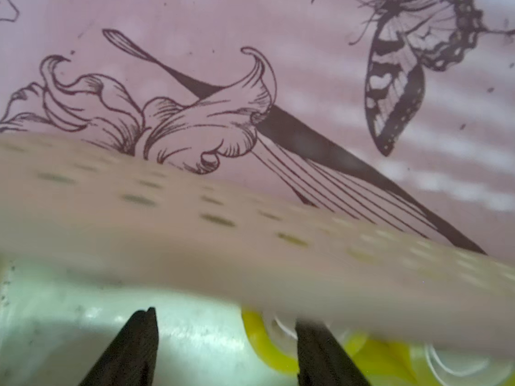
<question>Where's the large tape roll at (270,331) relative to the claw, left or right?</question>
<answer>Right.</answer>
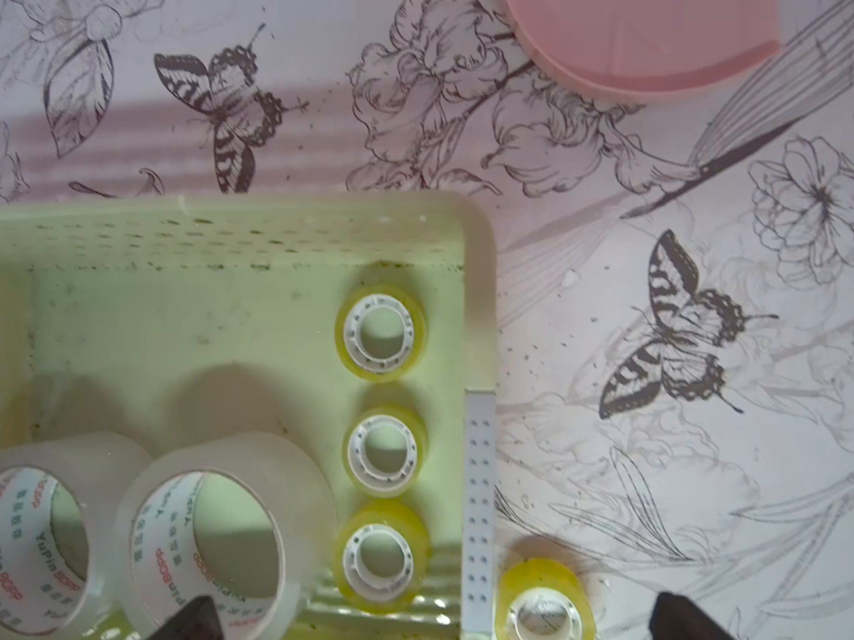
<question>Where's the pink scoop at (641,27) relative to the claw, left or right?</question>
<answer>Right.</answer>
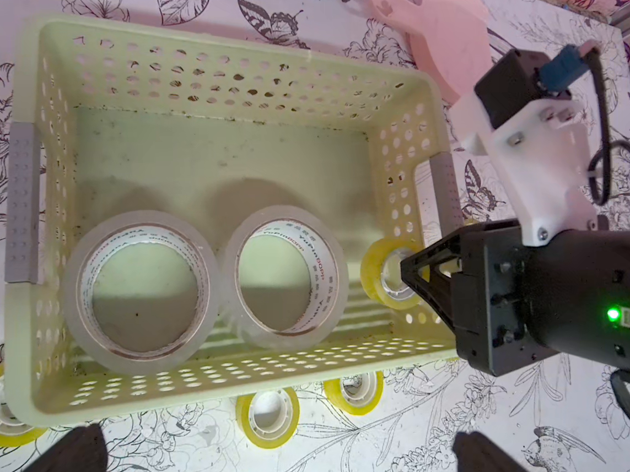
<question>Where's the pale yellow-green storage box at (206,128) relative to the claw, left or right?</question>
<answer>Left.</answer>
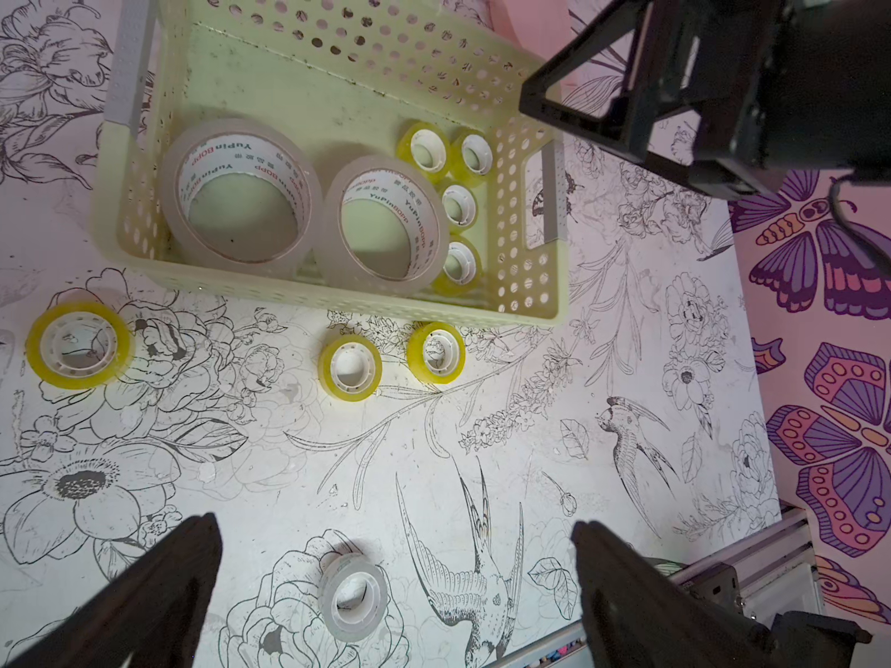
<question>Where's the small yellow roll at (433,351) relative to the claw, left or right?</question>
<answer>Right.</answer>
